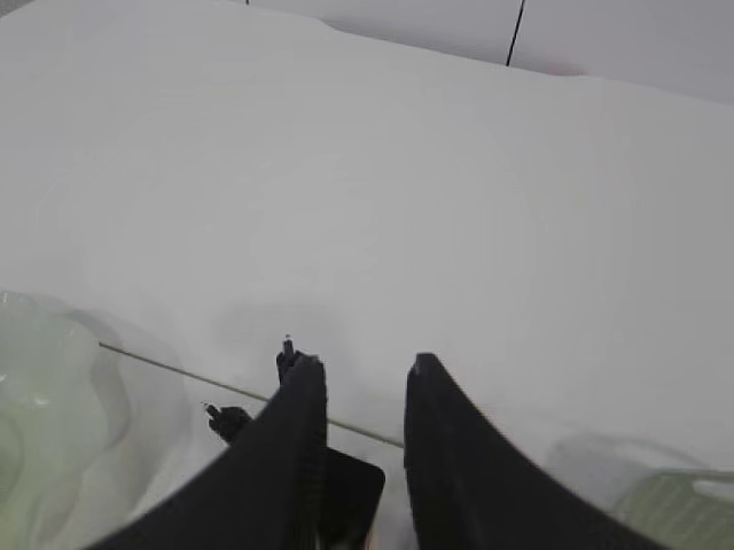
Taking depth into account, the spot at [457, 254] and the pen holder located at [358, 494] are 11.3 inches apart.
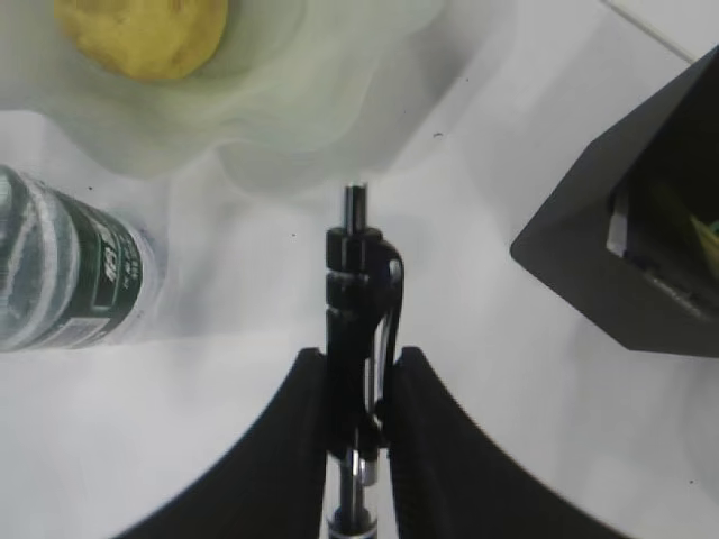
Taking depth into account, the spot at [263, 318] and the black pen located at [357, 304] are 6.3 inches apart.
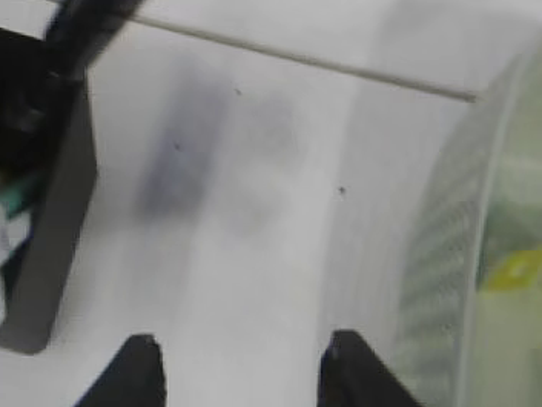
Taking depth into account, the spot at [137, 132] and the spot at [165, 108] are 0.6 inches apart.
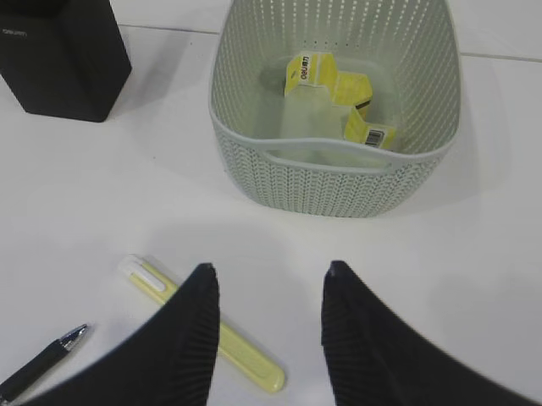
Taking depth into account, the yellow pen located at [246, 356] and the spot at [224, 288] are 1.9 inches apart.
